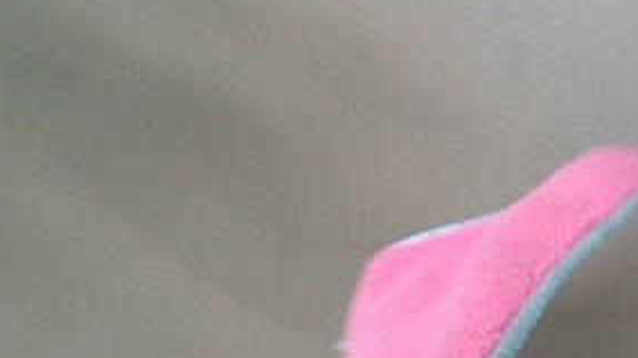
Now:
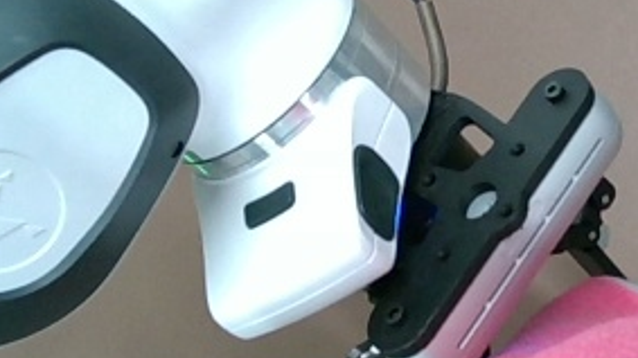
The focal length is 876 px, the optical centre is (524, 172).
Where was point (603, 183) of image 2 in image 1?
moved
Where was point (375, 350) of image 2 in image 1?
moved
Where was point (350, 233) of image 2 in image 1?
moved
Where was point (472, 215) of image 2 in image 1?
moved
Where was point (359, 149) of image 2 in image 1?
moved
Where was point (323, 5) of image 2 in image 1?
moved
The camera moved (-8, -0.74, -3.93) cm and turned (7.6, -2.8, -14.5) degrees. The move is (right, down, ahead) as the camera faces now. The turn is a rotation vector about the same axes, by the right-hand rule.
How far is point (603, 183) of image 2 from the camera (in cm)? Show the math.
Same point in image 1: it moved, so can't triangulate
Depth ≈ 36.9 cm
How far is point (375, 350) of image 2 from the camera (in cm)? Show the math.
Same point in image 1: it moved, so can't triangulate
Depth ≈ 29.4 cm
